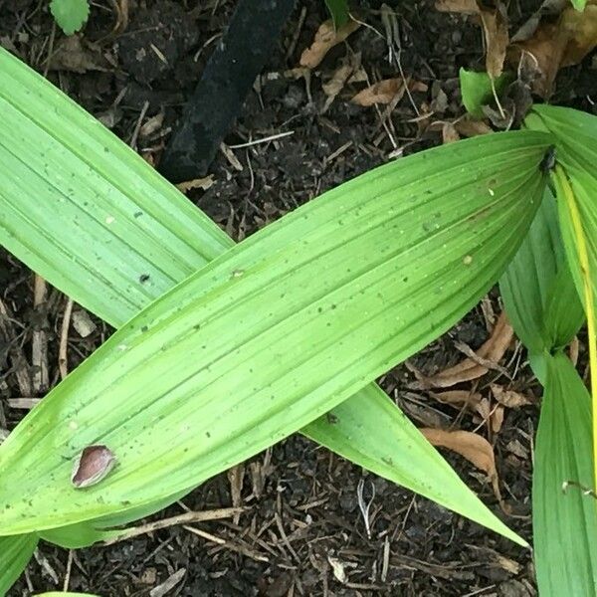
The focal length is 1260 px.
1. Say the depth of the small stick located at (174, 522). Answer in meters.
It's 0.648 m away.
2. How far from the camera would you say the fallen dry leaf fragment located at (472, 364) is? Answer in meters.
That's 0.653 m.
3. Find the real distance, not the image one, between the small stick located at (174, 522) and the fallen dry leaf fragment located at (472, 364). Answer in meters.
They're about 0.174 m apart.
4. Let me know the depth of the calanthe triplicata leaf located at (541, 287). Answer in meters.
Somewhere near 0.591 m.
